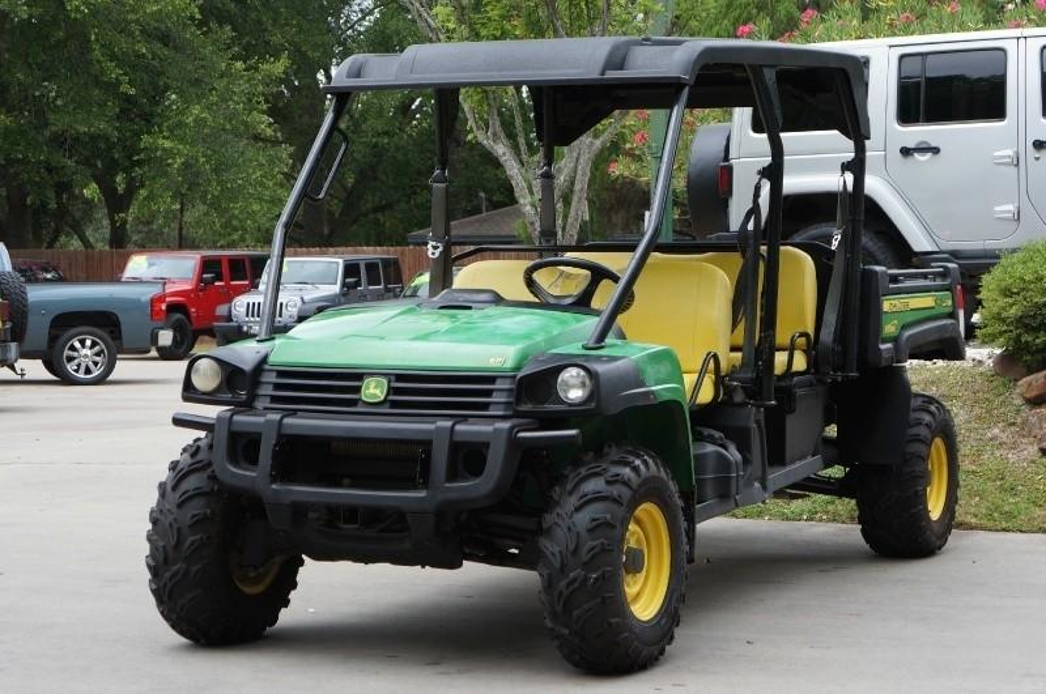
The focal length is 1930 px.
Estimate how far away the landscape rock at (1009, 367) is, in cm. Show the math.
Opposite edges: (992, 358), (1027, 375)
Physical size: about 25.4 cm
Size in the image = sqrt((1027 - 992)^2 + (375 - 358)^2) = 39 px
Distance = focal length * physical size / size in the image = 1930 * 25.4 / 39 = 1257.0 cm
